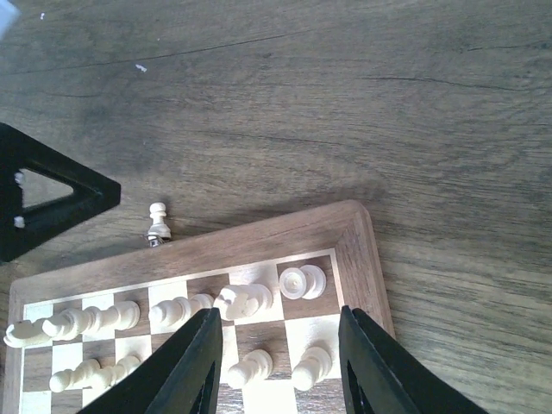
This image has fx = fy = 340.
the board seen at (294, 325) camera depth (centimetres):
18
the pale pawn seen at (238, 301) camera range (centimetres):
16
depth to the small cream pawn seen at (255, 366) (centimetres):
17
